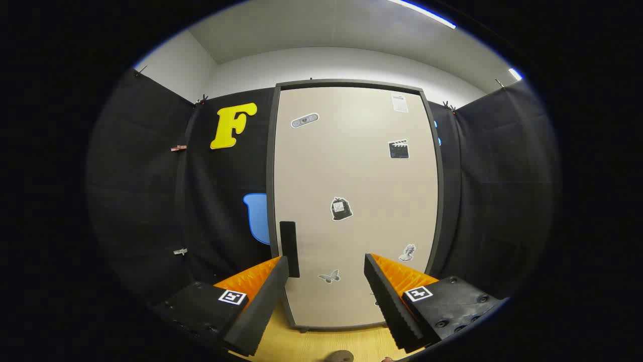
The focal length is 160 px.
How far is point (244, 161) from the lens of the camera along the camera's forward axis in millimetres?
731

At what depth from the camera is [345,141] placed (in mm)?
332

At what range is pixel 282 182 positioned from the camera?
339 mm

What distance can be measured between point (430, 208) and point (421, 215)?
31 millimetres

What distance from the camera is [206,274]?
2.233 feet

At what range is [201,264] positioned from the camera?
2.235 feet

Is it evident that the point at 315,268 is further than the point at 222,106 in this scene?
No

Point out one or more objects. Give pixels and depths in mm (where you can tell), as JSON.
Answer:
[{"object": "black vertical handle", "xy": [289, 247]}, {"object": "light wooden floor", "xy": [321, 341]}, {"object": "shoe cabinet", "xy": [351, 191], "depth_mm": 329}]

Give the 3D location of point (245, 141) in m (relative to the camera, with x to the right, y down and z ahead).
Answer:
(-0.405, -0.267, 0.732)

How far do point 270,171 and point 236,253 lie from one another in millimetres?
689

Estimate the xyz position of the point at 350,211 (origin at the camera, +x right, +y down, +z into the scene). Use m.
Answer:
(0.051, 0.056, 0.328)

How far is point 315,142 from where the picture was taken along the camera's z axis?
1.106ft

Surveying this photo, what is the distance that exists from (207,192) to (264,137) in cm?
45.3

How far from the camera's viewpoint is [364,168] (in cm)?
32.8

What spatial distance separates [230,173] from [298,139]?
22.65 inches

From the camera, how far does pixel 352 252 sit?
327mm

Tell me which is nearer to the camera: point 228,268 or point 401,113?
point 401,113

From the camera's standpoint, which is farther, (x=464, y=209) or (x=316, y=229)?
(x=464, y=209)
